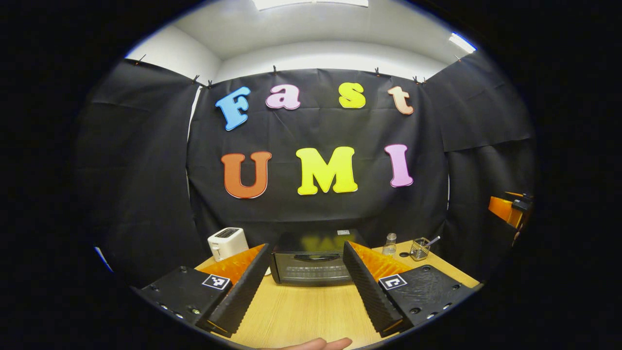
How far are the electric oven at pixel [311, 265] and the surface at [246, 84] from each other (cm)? 132.4 cm
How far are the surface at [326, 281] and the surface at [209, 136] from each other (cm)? 114.4 cm
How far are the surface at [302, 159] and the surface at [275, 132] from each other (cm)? 25.5 cm
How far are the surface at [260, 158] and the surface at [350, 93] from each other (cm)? 80.0 cm
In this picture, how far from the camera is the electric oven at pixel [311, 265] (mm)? 446 mm
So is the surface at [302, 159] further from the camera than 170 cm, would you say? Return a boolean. false
